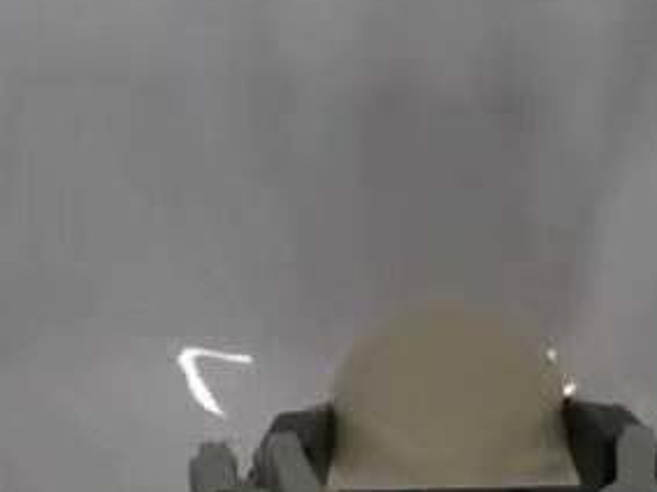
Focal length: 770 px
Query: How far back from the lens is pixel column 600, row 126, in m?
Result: 0.245 m.
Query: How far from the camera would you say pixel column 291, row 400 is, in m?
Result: 0.257 m.
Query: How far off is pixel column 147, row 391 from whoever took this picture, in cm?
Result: 25.9 cm.
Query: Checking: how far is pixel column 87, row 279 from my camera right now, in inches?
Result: 10.2 in.
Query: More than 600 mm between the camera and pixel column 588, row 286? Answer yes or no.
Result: No.
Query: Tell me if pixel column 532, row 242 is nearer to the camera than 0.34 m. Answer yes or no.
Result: Yes.
